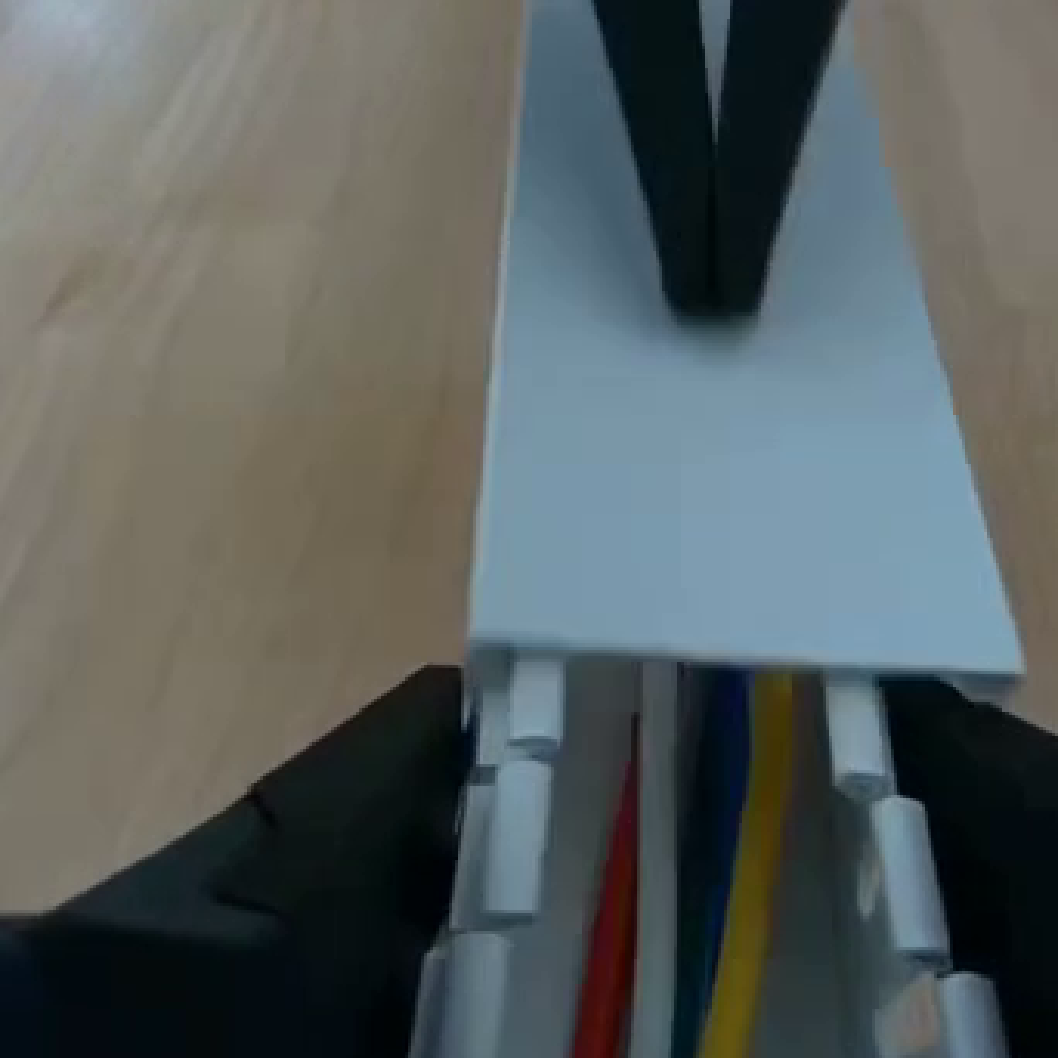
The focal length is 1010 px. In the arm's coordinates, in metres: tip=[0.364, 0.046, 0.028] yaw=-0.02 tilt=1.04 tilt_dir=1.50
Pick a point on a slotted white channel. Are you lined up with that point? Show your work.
Slotted white channel: pixel (511, 842)
Where the gripper would land if it went straight down: (681, 707)
Gap right in the image ≈ -0.018 m
Gap up in the image ≈ -0.023 m
Image right, in the arm's axes = (cos(yaw), sin(yaw)) = (cos(-0.02), sin(-0.02)) = (1.000, -0.020)
Image up, in the arm's axes = (-sin(yaw), cos(yaw)) = (0.020, 1.000)
Move = gap right · image right + gap up · image up = -0.018 · (1.000, -0.020) + (-0.023) · (0.020, 1.000) = (-0.018, -0.023) m
Goal = tip + move = (0.364, 0.046) + (-0.018, -0.023) = (0.346, 0.023) m
Length of the move = √((-0.018)² + (-0.023)²) = 0.029 m
Lined up (within 0.02 m)? 0.029 ≥ 0.02, so no
